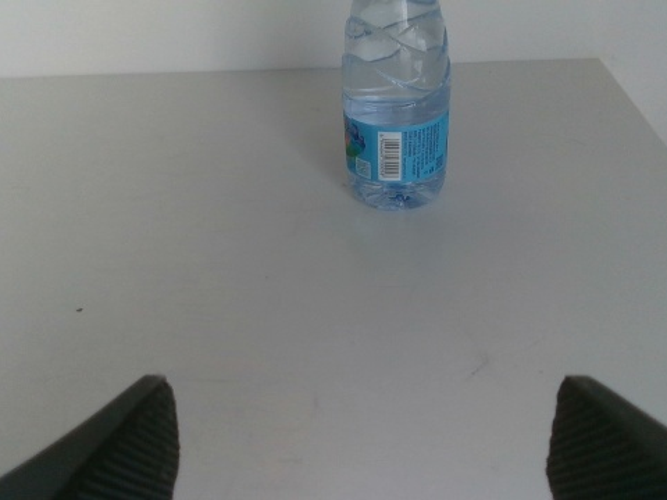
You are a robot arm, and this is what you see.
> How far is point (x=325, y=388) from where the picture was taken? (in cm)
Roughly 29.3 centimetres from the viewpoint.
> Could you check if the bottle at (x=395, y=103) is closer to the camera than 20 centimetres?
no
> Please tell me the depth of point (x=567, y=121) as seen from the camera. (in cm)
I'd estimate 51.2 centimetres.
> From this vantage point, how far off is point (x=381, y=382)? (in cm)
Depth: 29.4 centimetres.
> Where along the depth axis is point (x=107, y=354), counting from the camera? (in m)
Roughly 0.317 metres.
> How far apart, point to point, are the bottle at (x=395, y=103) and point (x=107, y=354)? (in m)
I get 0.211 metres.
